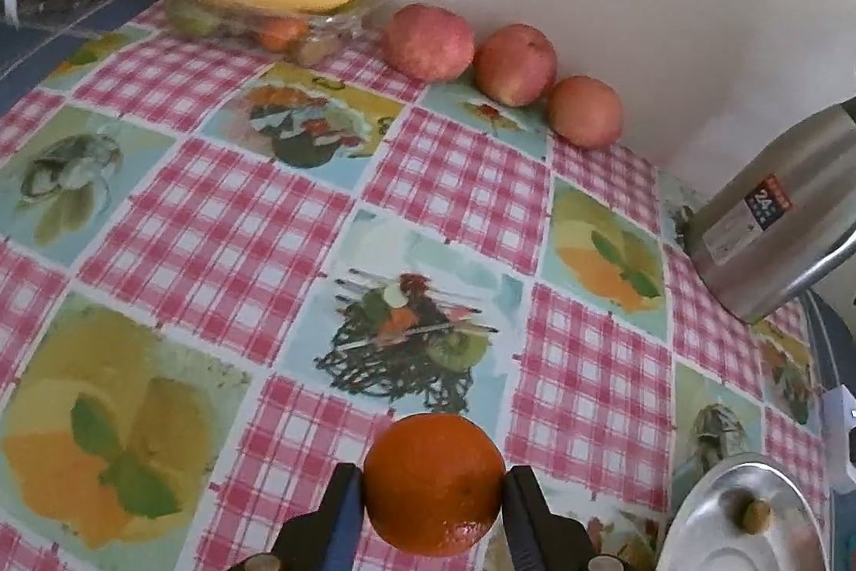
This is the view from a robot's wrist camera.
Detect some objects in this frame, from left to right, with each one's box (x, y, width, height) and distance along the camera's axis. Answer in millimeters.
- red apple: [382, 4, 93, 78], 331 mm
- red apple: [474, 24, 83, 83], 355 mm
- red apple: [547, 75, 77, 74], 367 mm
- small brown fruit: [738, 499, 34, 36], 267 mm

